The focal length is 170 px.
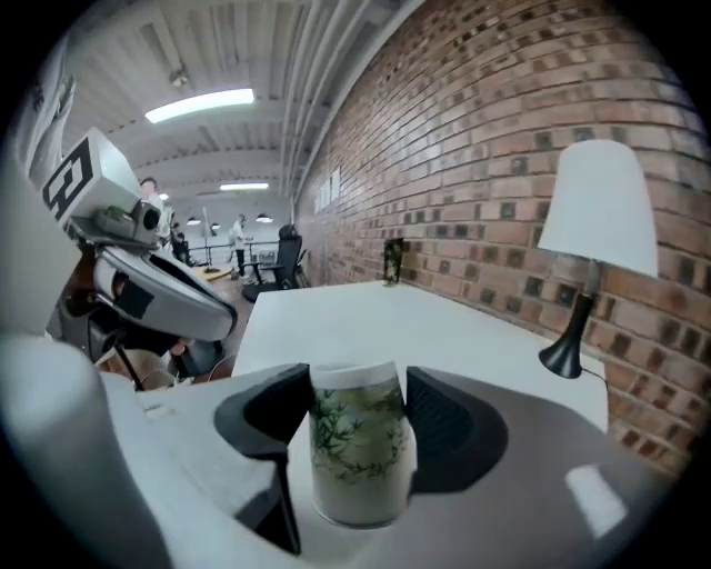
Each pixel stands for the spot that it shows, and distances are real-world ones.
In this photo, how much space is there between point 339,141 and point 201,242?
211.26 inches

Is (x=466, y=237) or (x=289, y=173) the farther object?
(x=289, y=173)

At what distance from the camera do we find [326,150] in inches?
72.01

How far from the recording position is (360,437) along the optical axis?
0.062 metres

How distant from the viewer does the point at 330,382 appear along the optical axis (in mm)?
74

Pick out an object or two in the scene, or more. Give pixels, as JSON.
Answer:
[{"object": "cup", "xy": [356, 456]}]

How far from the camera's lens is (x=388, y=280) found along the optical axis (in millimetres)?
737

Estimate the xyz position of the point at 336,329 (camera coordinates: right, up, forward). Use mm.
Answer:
(-45, -104, 367)

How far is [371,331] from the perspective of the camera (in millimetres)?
361

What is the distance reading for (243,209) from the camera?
4120mm

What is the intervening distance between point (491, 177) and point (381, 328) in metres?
0.520

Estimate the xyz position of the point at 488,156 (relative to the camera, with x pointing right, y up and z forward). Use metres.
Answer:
(0.383, 0.370, 0.343)

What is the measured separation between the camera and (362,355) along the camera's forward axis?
11.15 inches

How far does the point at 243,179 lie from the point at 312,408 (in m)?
5.939

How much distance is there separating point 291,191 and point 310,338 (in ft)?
16.569

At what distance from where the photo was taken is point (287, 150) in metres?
2.576

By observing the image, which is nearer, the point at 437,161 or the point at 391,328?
the point at 391,328

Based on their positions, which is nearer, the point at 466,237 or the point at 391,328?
the point at 391,328
